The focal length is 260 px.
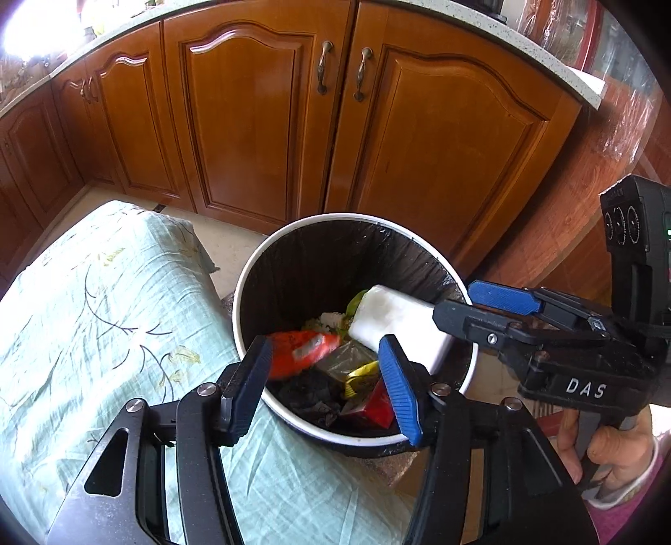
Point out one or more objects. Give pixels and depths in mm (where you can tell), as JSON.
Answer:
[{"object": "yellow scrap", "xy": [359, 373], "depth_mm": 205}, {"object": "round trash bin", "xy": [248, 294], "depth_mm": 194}, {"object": "pale green leaf-print cloth", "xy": [97, 319]}, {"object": "orange-red wrapper", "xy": [300, 350], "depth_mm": 213}, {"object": "white block", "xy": [394, 323], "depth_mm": 223}, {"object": "red pack", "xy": [375, 405], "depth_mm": 201}]

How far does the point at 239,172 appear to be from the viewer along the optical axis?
0.649 meters

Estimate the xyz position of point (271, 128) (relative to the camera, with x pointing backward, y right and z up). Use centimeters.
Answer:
(-51.1, -11.5, 33.4)

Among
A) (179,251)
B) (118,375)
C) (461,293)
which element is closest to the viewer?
(118,375)

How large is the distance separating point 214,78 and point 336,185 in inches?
15.87

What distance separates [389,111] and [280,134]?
9.78 inches

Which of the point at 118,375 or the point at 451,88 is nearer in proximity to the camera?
the point at 118,375

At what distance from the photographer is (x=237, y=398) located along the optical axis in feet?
0.240

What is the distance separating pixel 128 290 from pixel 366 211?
555mm

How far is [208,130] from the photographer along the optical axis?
0.552 m

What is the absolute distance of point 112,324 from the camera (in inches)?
7.27

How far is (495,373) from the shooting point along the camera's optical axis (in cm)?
67.7

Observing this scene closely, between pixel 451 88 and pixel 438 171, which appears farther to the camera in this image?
pixel 438 171

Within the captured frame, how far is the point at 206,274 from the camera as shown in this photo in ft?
0.905

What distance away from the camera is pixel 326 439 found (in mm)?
134

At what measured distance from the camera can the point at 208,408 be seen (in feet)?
0.214

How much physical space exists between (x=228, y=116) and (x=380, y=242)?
513 mm

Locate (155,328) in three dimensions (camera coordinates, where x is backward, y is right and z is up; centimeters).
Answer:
(-18.8, -14.5, -4.6)
